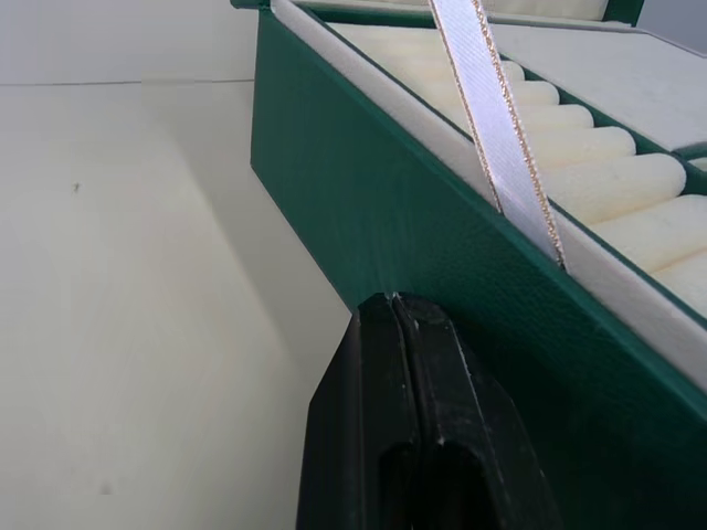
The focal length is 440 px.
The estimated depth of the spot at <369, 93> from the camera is 4 inches.
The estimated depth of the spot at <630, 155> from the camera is 5 inches.
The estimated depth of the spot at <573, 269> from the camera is 3 inches.
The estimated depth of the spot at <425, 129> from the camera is 3 inches.
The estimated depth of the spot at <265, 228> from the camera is 6 inches.
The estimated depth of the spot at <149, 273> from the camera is 5 inches.
